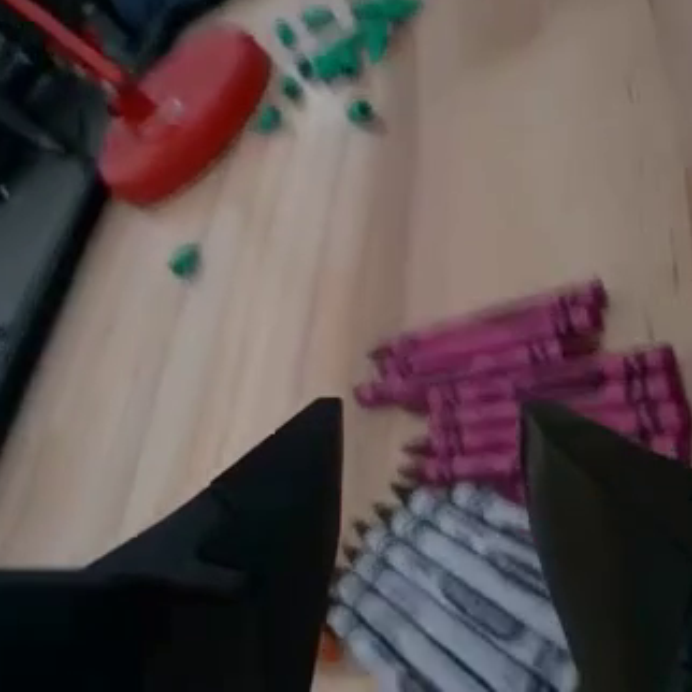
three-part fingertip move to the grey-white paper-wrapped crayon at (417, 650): 0.0 inches left, 3.8 inches down and 2.0 inches forward
